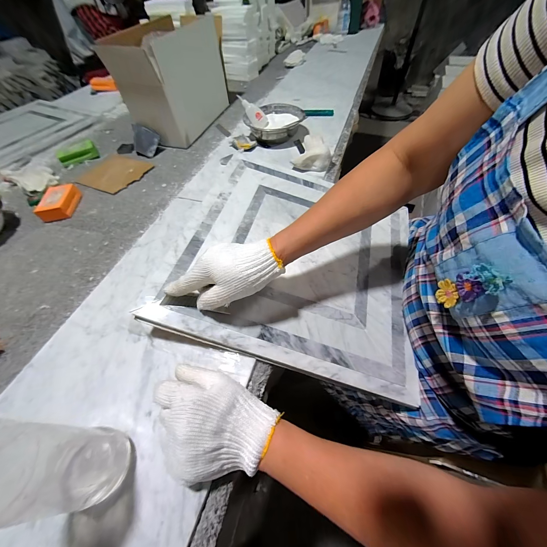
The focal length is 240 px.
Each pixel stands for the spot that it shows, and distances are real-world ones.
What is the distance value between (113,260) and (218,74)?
0.726 meters

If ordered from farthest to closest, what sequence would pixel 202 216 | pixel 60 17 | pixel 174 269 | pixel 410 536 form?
pixel 60 17 > pixel 202 216 > pixel 174 269 > pixel 410 536

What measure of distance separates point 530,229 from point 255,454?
0.283 m

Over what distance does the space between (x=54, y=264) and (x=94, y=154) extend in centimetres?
42.8

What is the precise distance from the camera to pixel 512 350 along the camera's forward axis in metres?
0.170

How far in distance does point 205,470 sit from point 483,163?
1.171ft

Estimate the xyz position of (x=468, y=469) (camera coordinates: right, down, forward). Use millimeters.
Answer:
(290, 291, 353)

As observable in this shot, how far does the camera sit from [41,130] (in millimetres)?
813

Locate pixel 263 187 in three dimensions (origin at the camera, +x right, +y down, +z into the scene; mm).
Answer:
(-19, -175, 482)

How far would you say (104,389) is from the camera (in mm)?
308

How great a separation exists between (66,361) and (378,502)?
0.402 metres

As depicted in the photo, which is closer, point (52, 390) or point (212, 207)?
point (52, 390)

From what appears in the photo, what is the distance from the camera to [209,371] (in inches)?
10.92

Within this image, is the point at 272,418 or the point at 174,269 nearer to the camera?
the point at 272,418

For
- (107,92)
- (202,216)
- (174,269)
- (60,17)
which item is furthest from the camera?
(60,17)

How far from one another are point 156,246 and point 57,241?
243 millimetres

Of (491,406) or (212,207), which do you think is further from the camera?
(212,207)

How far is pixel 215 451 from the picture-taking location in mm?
226

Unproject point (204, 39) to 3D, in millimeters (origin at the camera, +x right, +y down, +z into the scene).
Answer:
(-195, -663, 674)

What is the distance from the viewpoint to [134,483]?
0.822 ft

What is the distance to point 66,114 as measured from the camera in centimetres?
88.7

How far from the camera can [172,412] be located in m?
0.231

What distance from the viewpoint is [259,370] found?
1.035 feet
